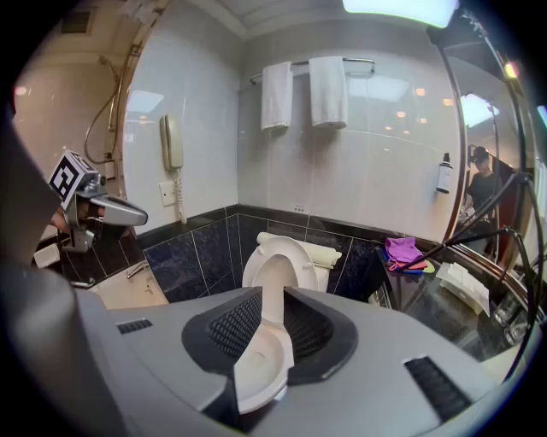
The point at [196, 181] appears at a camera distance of 52.9 cm.
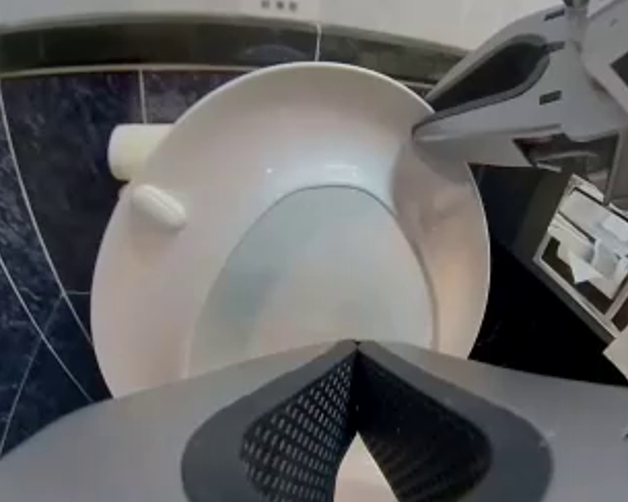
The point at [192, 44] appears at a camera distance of 33.4 cm.
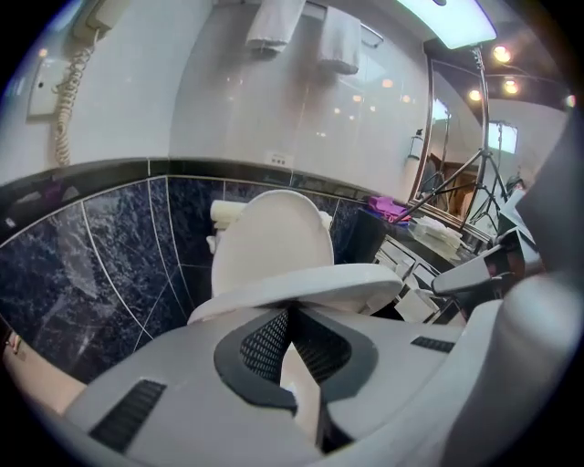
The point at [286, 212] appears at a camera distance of 35.0 cm.
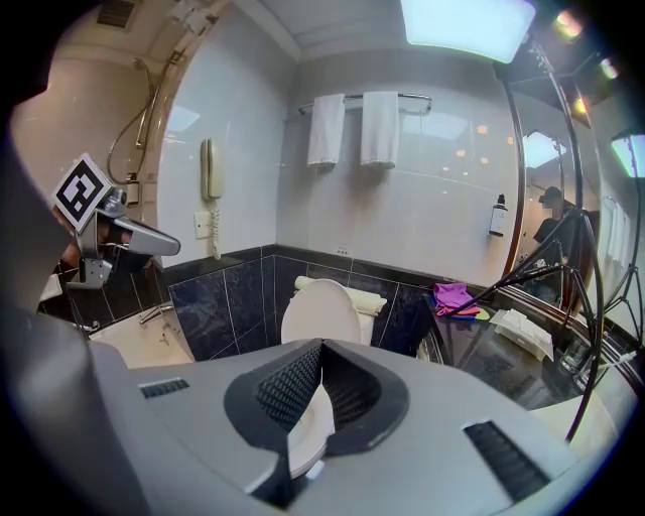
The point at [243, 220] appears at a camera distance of 62.7 cm.
